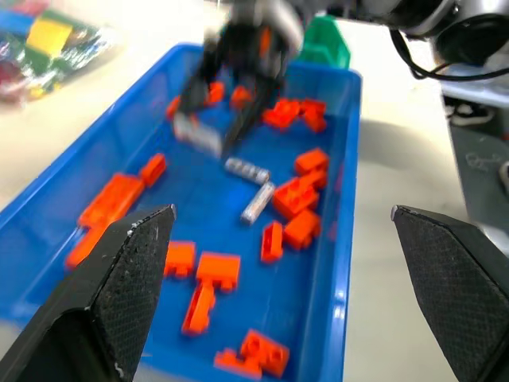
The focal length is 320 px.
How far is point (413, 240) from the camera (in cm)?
9.0
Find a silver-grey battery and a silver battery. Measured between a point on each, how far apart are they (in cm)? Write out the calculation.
Silver-grey battery: at (262, 198), depth ≈ 28.4 cm
Silver battery: at (242, 169), depth ≈ 31.2 cm
Offset in the image plane ≈ 3.4 cm
Depth offset = 31.2 − 28.4 = 2.8 cm
Total distance = √(offset in the image plane² + depth offset²) = √(3.4² + 2.8²) = 4.4 cm
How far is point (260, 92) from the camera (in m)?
0.237
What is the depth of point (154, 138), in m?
0.349
